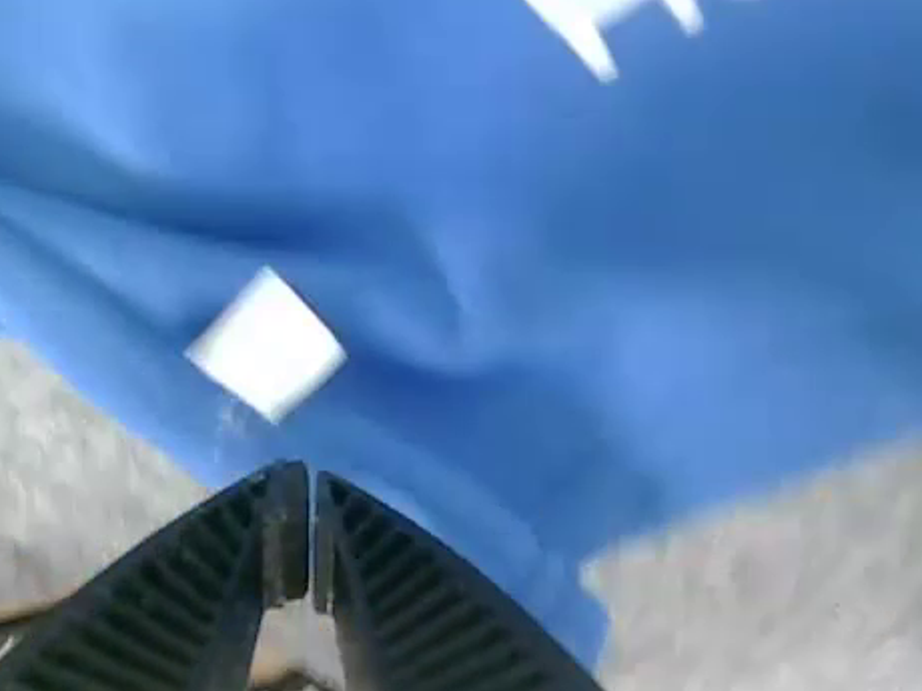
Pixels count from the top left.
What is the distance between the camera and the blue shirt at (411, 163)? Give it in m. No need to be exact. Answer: 0.16m, roughly.
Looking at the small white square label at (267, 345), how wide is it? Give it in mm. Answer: Somewhere near 25mm.
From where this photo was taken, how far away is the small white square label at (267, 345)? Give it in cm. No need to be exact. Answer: The camera is 18cm from the small white square label at (267, 345).
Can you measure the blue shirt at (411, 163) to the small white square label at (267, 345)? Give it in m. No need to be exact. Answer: About 0.05m.
